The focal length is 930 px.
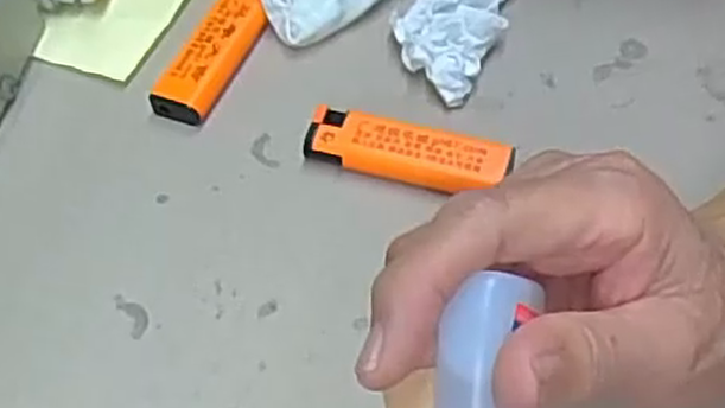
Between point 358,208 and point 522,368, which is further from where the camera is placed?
point 358,208

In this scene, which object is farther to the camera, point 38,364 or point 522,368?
point 38,364

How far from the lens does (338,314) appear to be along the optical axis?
0.334 m

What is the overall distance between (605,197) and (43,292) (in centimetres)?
21.7

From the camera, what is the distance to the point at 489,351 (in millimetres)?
210

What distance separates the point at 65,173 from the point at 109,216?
2.9 centimetres

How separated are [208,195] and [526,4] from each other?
0.165 meters

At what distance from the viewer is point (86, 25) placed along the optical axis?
0.420 m

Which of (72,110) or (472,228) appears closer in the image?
(472,228)

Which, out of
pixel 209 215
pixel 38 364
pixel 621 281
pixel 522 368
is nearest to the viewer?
pixel 522 368

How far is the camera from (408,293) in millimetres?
201

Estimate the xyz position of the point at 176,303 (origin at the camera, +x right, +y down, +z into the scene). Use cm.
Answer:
(-6.7, 3.6, 34.3)

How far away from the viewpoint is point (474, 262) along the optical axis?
0.207 metres

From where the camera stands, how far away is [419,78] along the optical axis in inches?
15.39

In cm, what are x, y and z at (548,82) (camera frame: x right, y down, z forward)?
(7.9, -5.1, 38.9)

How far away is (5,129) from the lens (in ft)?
1.280

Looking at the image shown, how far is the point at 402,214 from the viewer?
1.173 feet

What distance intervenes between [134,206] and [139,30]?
0.292 feet

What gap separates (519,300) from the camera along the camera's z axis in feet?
0.700

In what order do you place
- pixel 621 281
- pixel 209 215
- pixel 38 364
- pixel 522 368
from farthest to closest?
1. pixel 209 215
2. pixel 38 364
3. pixel 621 281
4. pixel 522 368

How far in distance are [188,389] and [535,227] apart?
6.32 inches

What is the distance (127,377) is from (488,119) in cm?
17.1

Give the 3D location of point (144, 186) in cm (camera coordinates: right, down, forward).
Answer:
(-8.6, -0.7, 37.4)
